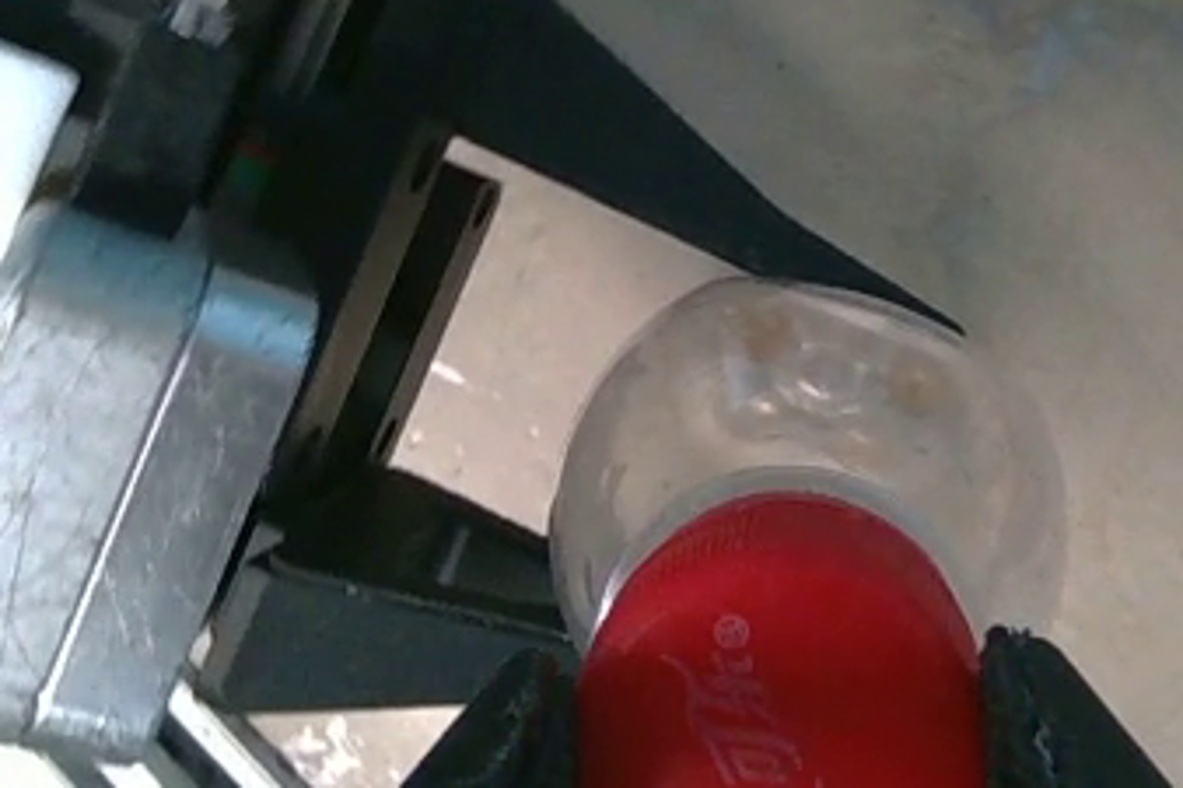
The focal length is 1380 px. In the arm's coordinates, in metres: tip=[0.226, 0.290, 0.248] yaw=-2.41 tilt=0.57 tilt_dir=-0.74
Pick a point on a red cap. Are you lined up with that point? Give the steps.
Red cap: at (775, 730)
Where the gripper would land: (784, 715)
Offset right in the image ≈ 0.000 m
Offset up in the image ≈ 0.001 m
Image right, in the arm's axes = (cos(yaw), sin(yaw)) = (cos(-2.41), sin(-2.41)) = (-0.744, -0.668)
Image up, in the arm's axes = (-sin(yaw), cos(yaw)) = (0.668, -0.744)
Move = offset right × image right + offset up × image up = 0.000 × (-0.744, -0.668) + 0.001 × (0.668, -0.744) = (0.001, -0.001) m
Target = tip + move = (0.226, 0.290) + (0.001, -0.001) = (0.227, 0.289) m
Distance to move = √(0.001² + (-0.001)²) = 0.001 m
Lined up (within 0.02 m)? 0.001 < 0.02, so yes
